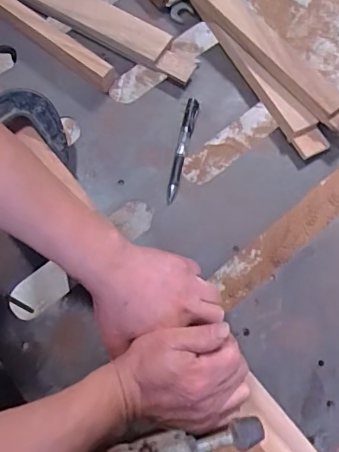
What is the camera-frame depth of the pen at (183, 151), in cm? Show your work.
Edge pixels: (194, 98), (168, 205)
Physical span across the view ~ 13.6 cm
Span in the image = sqrt((194 - 168)**2 + (205 - 98)**2) = 110 px
Focal length ~ 480 px
Depth = focal length * physical span / span in the image = 480 * 13.6 / 110 = 59.3 cm
